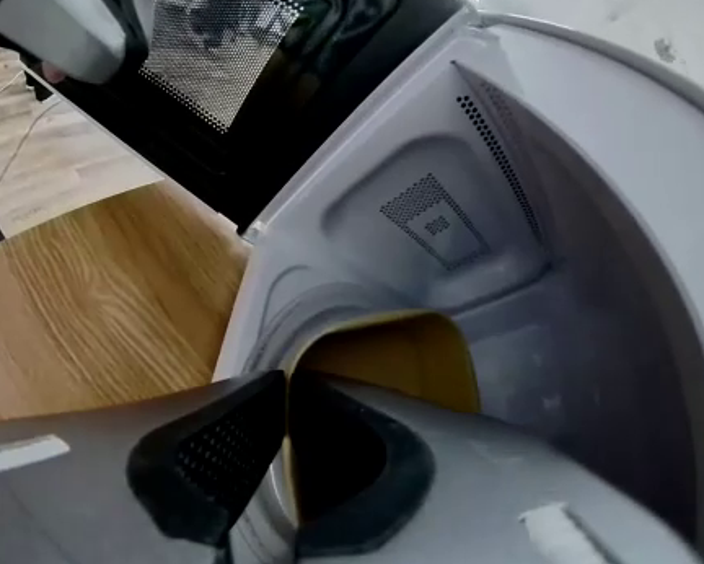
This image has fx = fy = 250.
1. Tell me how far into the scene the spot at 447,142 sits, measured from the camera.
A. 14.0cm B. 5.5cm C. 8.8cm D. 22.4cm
A
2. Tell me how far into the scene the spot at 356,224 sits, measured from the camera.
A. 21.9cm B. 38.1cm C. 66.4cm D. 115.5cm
A
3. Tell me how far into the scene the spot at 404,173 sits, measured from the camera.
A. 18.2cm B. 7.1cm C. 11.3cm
A
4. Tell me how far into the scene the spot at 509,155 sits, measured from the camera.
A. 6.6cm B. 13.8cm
B
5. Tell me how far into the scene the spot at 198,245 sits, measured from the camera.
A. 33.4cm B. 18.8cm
B
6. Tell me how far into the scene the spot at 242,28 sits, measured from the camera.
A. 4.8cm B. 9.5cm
B
